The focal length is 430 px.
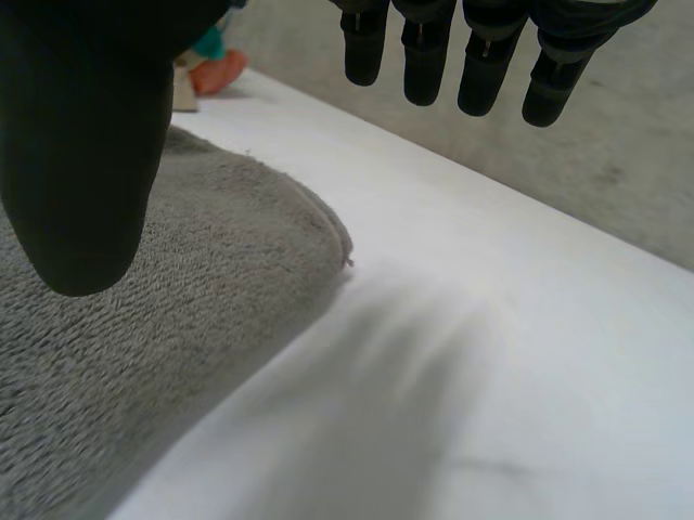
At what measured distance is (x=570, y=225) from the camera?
0.56m

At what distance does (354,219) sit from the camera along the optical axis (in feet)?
1.23

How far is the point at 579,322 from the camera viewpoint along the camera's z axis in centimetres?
33.3

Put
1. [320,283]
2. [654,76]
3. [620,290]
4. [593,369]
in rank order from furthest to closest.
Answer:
1. [654,76]
2. [620,290]
3. [593,369]
4. [320,283]

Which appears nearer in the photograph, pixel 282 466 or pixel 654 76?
pixel 282 466

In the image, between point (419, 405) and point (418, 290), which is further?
point (418, 290)

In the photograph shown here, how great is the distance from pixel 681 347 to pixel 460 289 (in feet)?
0.65

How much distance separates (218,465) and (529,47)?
0.63m

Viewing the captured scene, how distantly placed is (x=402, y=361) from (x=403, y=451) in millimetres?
57

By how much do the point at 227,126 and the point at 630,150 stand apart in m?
0.51

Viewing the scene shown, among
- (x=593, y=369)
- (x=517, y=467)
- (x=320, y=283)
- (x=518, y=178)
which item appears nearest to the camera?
(x=517, y=467)

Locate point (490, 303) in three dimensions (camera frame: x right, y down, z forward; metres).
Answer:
(0.109, 0.035, 0.317)

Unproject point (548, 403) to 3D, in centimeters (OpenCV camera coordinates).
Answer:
(11.6, 8.3, 24.0)

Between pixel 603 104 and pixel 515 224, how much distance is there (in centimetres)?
22.0

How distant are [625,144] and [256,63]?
2.187ft

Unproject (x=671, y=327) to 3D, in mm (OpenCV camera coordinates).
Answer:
(290, 63, 373)

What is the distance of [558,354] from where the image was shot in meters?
0.28

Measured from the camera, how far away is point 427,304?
0.955ft

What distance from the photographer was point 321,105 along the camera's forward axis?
2.472 feet

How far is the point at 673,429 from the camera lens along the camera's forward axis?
0.830 ft

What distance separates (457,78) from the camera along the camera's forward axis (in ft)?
2.11

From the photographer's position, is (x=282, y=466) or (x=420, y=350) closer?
(x=282, y=466)

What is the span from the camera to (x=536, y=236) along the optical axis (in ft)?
1.56
